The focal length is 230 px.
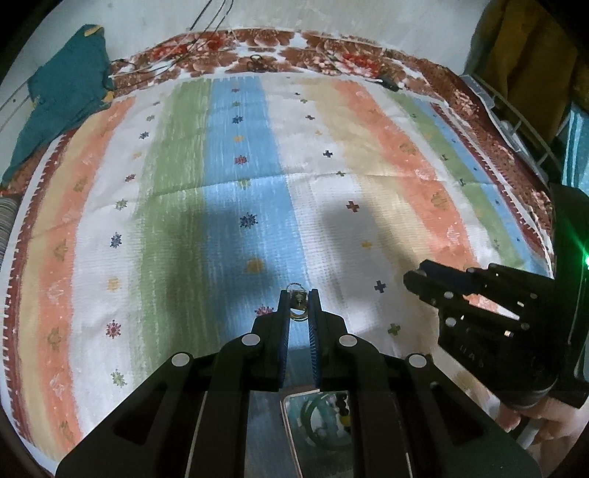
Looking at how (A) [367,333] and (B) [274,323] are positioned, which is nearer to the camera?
(B) [274,323]

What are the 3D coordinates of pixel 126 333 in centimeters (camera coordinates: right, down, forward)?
(-19.2, 10.1, 18.3)

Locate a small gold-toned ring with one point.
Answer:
(297, 302)

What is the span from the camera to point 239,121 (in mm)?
366

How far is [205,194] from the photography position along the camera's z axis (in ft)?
0.93

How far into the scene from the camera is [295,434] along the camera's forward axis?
16.7cm

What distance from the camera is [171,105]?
370 millimetres

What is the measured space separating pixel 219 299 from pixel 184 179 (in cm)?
18.4

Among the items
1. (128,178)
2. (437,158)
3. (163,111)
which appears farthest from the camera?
(437,158)

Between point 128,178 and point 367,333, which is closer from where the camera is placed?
point 367,333

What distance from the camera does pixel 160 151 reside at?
1.011 feet

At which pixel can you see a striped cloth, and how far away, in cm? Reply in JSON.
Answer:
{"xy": [177, 191], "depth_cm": 27.8}

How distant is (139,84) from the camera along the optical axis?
41.4 centimetres

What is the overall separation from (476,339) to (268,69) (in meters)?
0.72

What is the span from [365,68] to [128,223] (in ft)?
2.68

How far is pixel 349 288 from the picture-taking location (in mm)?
256

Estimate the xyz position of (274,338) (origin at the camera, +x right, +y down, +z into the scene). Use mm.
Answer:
(-9, 37, 83)

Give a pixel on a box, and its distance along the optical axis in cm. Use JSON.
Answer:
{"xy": [324, 427], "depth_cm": 17.3}

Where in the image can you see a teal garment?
(63, 99)

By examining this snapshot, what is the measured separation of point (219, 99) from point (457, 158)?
23.47 inches

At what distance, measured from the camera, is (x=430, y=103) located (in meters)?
0.61
